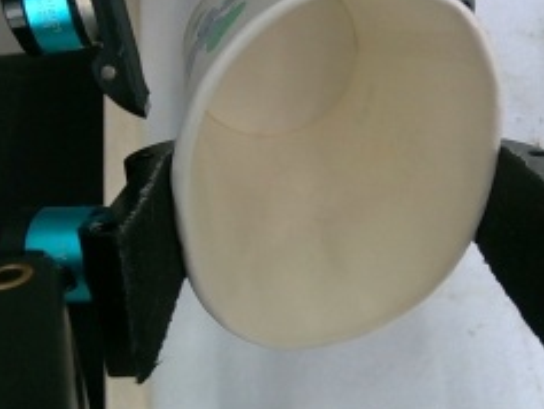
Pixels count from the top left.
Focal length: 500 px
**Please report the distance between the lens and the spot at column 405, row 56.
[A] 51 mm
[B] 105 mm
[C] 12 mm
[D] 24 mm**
[B]

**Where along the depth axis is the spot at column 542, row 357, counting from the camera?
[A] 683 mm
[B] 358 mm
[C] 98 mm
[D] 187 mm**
[D]

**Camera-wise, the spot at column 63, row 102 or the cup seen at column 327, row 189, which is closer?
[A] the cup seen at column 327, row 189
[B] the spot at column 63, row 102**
[A]

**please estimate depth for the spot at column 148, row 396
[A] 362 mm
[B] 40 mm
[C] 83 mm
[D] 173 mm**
[D]

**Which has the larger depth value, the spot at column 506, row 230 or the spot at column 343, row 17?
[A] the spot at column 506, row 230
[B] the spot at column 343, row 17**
[B]

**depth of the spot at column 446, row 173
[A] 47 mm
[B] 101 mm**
[B]

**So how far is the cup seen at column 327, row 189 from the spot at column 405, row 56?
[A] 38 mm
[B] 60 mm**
[A]

